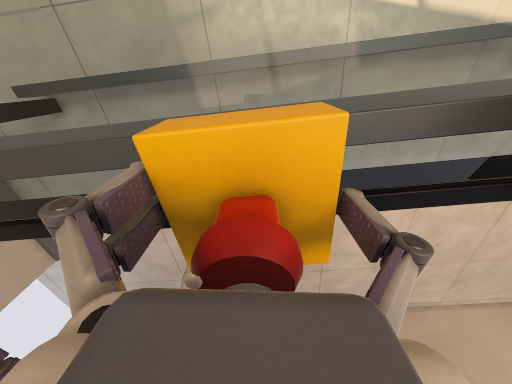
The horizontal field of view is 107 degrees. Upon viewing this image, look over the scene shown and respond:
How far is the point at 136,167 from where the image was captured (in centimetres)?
10.8

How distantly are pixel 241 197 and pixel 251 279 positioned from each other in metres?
0.045

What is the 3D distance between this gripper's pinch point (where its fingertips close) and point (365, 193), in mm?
108

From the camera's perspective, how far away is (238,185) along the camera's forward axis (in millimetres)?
111

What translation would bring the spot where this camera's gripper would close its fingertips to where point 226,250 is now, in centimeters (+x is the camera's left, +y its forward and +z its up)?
(0.7, -6.3, -1.9)

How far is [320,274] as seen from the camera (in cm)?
151.6

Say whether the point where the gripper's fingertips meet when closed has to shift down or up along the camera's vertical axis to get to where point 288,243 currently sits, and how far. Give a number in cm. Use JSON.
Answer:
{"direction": "down", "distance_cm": 1.8}

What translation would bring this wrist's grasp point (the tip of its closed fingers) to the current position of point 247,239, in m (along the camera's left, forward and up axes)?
(0.000, -0.062, -0.015)

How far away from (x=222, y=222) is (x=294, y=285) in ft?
0.127

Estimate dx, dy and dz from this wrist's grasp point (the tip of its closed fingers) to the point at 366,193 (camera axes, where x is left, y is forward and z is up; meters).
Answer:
(-0.102, 0.037, 0.001)

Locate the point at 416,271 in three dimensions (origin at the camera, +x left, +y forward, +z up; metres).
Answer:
(-0.067, 0.079, -0.033)

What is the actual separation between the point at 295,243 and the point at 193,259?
0.043 metres

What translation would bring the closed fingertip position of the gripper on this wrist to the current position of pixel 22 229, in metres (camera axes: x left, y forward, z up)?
(0.228, 0.056, -0.035)

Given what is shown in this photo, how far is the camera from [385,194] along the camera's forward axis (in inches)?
6.58

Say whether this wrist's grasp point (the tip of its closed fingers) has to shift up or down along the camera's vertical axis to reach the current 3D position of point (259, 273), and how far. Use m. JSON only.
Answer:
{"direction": "down", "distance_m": 0.029}

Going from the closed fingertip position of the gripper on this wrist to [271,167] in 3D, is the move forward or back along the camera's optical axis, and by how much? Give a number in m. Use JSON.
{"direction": "back", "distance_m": 0.028}

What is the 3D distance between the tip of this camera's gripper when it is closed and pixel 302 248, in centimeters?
5.4

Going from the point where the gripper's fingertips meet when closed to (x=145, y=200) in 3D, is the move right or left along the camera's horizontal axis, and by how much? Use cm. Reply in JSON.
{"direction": "left", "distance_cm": 6.0}

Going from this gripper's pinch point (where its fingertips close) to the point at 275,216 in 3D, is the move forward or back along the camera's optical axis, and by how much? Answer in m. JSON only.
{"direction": "back", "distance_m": 0.039}

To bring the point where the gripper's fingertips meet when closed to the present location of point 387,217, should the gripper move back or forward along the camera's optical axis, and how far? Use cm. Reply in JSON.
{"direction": "forward", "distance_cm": 108.5}
